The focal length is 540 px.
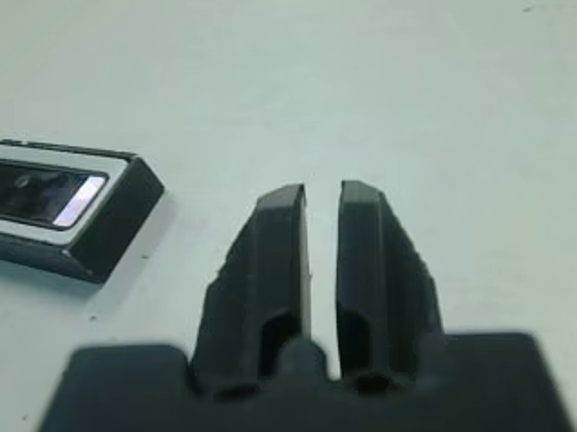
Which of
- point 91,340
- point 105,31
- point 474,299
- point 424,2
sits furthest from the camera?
point 105,31

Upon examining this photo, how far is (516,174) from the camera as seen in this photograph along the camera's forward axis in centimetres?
18.0

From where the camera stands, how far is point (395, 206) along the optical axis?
0.19 metres

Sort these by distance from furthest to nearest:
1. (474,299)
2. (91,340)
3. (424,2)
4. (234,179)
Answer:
1. (424,2)
2. (234,179)
3. (91,340)
4. (474,299)

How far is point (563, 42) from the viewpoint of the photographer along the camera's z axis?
211 mm

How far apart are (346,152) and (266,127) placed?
0.04 meters

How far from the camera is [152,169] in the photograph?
0.802 feet

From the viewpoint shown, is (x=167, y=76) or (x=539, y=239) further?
(x=167, y=76)

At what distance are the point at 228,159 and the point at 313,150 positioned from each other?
0.04 meters

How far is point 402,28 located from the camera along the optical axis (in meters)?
0.25

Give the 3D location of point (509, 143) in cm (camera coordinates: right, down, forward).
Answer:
(8.0, -2.6, 18.9)

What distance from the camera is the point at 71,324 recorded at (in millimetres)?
203

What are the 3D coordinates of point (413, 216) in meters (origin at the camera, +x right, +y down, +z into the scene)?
(0.043, 0.000, 0.184)

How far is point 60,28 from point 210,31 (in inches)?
5.03

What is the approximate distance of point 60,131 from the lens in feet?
0.95

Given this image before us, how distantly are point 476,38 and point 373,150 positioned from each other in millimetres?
74

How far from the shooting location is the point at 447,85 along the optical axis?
217 millimetres

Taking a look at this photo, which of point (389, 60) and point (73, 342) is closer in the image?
point (73, 342)

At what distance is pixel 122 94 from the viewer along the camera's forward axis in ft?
0.95

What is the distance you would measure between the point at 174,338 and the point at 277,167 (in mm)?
79

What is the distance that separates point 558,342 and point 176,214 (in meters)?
0.15

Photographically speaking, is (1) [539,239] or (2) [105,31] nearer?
(1) [539,239]

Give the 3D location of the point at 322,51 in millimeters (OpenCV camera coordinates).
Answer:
(17, -79, 259)
